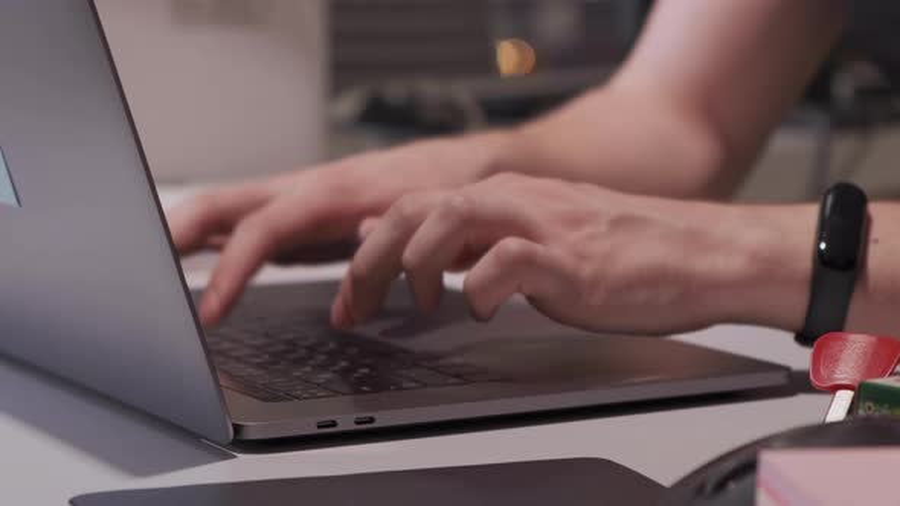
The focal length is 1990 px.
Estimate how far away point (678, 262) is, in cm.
75.3
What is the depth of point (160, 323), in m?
0.600
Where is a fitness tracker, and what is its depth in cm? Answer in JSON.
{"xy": [835, 261], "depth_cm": 75.9}
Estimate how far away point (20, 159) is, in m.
0.623
